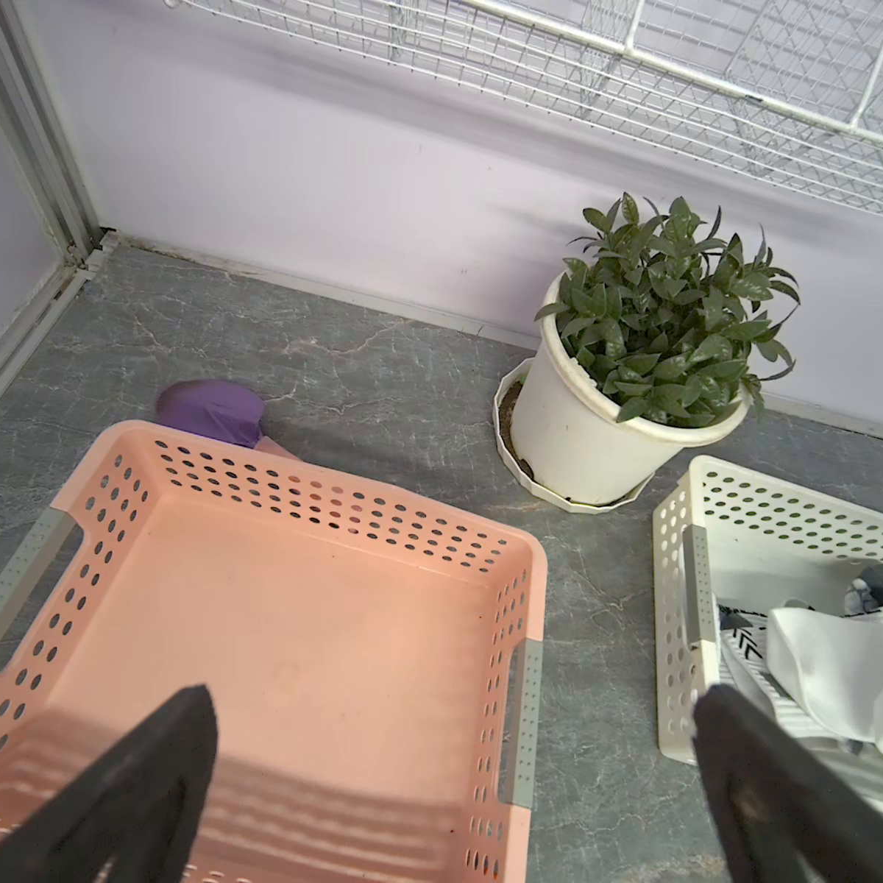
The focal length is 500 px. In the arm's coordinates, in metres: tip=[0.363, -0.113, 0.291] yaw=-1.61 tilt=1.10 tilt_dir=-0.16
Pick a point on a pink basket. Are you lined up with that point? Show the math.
Pink basket: at (299, 490)
Spot straight below the gripper: (345, 784)
Error right in the image ≈ -0.054 m
Error up in the image ≈ 0.159 m
Image right, in the arm's axes = (cos(yaw), sin(yaw)) = (cos(-1.61), sin(-1.61)) = (-0.039, -0.999)
Image up, in the arm's axes = (-sin(yaw), cos(yaw)) = (0.999, -0.039)
Move = error right × image right + error up × image up = -0.054 × (-0.039, -0.999) + 0.159 × (0.999, -0.039) = (0.161, 0.048) m
Target = tip + move = (0.363, -0.113) + (0.161, 0.048) = (0.524, -0.065) m
Length of the move = √(0.161² + 0.048²) = 0.168 m
Lined up (within 0.02 m)? 0.168 ≥ 0.02, so no
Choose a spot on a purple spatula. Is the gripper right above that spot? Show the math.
Purple spatula: at (209, 408)
Spot straight below the gripper: (345, 784)
Error right in the image ≈ -0.140 m
Error up in the image ≈ 0.243 m
Image right, in the arm's axes = (cos(yaw), sin(yaw)) = (cos(-1.61), sin(-1.61)) = (-0.039, -0.999)
Image up, in the arm's axes = (-sin(yaw), cos(yaw)) = (0.999, -0.039)
Move = error right × image right + error up × image up = -0.140 × (-0.039, -0.999) + 0.243 × (0.999, -0.039) = (0.248, 0.130) m
Target = tip + move = (0.363, -0.113) + (0.248, 0.130) = (0.611, 0.017) m
Length of the move = √(0.248² + 0.130²) = 0.280 m
Lined up (within 0.02 m)? 0.280 ≥ 0.02, so no
